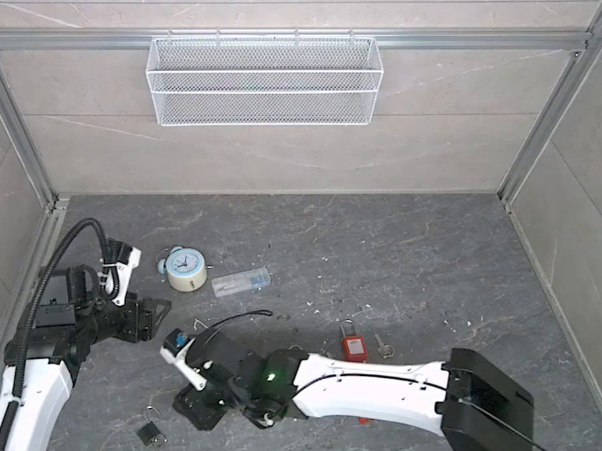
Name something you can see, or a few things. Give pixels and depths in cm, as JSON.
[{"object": "small black padlock", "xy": [149, 432], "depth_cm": 85.9}, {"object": "white wire basket", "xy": [189, 91], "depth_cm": 101.2}]
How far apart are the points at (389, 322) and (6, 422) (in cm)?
74.9
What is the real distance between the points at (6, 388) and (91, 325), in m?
0.160
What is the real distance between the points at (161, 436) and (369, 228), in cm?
66.1
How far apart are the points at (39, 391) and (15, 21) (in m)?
0.745
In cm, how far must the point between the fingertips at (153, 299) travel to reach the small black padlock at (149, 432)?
24.7
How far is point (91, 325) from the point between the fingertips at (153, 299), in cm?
16.5
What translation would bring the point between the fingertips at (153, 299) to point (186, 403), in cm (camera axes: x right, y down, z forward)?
7.4, 13.8, -11.4
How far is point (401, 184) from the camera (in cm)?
125.8
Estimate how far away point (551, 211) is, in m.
1.105
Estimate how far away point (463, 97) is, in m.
1.053
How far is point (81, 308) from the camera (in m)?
0.655
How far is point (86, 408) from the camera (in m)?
0.886
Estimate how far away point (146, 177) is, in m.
1.226
